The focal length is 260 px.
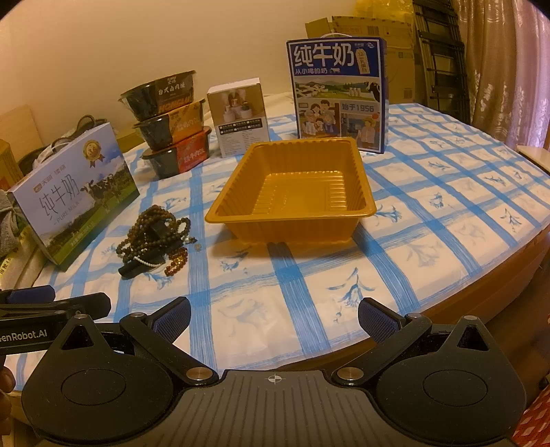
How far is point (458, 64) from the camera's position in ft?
3.726

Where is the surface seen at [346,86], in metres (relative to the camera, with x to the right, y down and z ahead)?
(0.162, -0.341, 0.493)

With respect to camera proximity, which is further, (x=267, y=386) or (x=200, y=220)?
(x=200, y=220)

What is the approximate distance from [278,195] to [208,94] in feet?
1.091

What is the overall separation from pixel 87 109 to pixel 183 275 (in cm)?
136.1

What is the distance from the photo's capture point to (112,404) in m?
0.039

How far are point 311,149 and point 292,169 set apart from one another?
5.7 cm

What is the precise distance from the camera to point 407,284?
0.272 metres

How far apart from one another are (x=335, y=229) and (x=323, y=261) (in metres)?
0.044

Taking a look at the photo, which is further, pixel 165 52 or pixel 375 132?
pixel 165 52

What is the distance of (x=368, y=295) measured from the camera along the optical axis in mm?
271

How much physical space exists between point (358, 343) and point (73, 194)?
1.823 ft

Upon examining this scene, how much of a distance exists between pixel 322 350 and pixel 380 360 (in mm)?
193

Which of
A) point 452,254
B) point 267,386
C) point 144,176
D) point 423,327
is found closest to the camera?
point 267,386

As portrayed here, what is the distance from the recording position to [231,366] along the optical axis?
23.3cm

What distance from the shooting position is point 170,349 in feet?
0.218

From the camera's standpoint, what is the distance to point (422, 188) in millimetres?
420

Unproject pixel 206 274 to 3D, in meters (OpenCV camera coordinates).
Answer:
(-0.091, 0.049, 0.334)

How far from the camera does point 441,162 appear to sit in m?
0.494

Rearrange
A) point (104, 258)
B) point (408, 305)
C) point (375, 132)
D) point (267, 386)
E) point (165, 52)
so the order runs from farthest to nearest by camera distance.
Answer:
1. point (165, 52)
2. point (375, 132)
3. point (104, 258)
4. point (408, 305)
5. point (267, 386)

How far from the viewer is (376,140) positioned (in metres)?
0.540

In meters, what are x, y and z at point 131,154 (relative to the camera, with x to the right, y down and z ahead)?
(-0.547, -0.321, 0.839)
